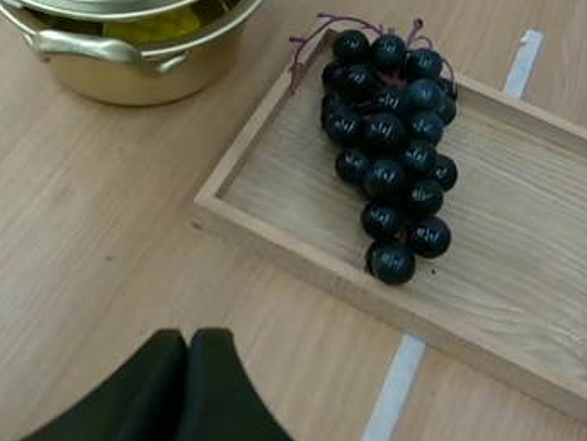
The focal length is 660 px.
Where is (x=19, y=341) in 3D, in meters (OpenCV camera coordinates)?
(-0.134, 0.059, 0.321)

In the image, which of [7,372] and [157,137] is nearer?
[7,372]

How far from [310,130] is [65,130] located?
0.476ft

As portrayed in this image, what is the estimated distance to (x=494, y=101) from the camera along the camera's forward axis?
39.7 centimetres

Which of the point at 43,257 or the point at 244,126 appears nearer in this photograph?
the point at 43,257

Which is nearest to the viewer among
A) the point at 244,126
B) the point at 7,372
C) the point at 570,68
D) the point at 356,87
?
the point at 7,372

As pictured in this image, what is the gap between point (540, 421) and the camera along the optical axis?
330 millimetres

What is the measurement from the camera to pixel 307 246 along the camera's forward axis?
335 millimetres

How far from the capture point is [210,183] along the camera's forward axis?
347 millimetres

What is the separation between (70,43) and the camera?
0.296 m

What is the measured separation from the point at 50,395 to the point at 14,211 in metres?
0.104

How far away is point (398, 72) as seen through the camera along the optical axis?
38.3 centimetres

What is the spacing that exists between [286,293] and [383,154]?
88mm

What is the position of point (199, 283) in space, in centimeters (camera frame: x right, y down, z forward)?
(-4.9, 3.2, 34.5)

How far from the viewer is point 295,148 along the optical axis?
382mm

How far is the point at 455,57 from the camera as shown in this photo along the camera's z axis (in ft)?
1.452

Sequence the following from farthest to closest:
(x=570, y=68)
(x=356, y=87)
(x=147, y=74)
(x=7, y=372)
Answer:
(x=570, y=68)
(x=356, y=87)
(x=147, y=74)
(x=7, y=372)

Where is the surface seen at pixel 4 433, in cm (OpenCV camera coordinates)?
(-13.2, 9.7, 30.0)

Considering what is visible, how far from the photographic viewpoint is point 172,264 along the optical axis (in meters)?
0.349

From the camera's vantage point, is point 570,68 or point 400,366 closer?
point 400,366

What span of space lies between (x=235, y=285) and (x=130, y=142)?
0.110 meters

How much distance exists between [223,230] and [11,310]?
0.375 ft

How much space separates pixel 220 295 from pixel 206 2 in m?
0.153
